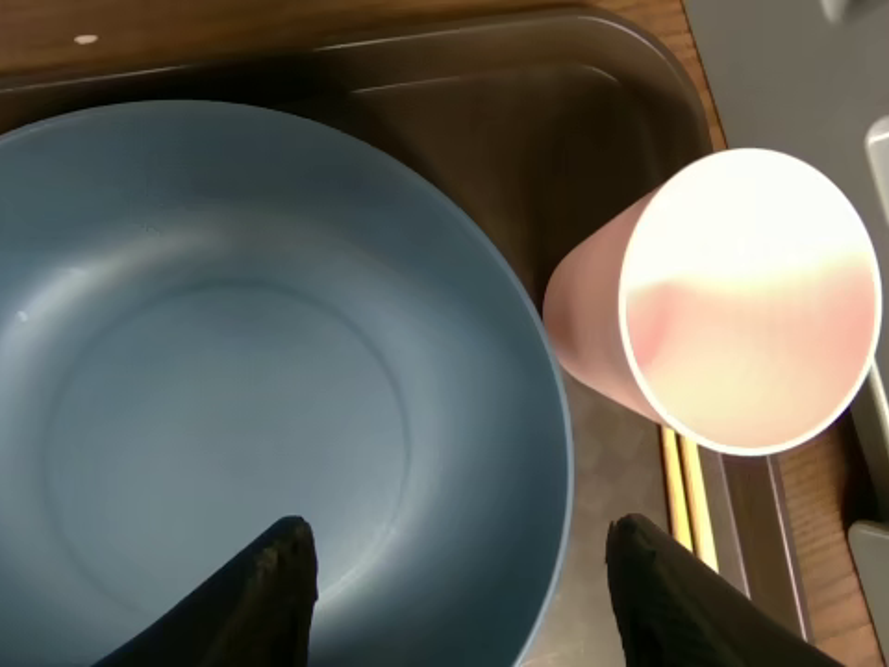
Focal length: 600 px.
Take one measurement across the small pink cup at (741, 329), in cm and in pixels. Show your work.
True size ≈ 7.3 cm
Opposite edges: (642, 201), (818, 430)
Size in the image = √((818 - 642)² + (430 - 201)²) = 289 px
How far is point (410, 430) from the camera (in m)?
0.210
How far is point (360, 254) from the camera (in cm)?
19.6
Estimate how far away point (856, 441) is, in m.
0.256
